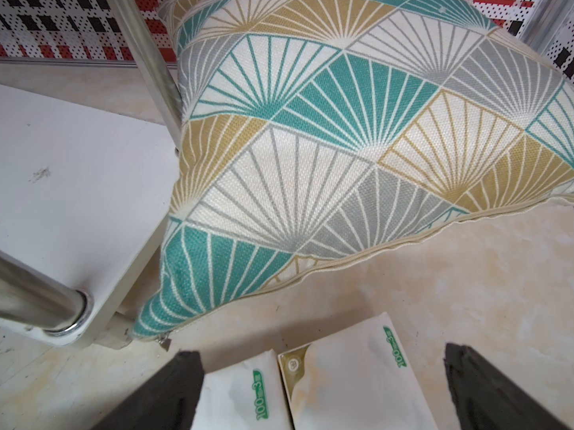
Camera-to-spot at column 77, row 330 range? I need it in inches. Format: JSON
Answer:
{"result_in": 8.0}
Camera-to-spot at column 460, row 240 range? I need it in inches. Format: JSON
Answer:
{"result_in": 11.2}
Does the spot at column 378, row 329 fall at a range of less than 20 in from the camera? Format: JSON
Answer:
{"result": true}
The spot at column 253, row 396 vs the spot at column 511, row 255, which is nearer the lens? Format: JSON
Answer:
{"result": "spot at column 253, row 396"}
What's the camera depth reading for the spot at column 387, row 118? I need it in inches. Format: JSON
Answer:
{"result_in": 6.8}
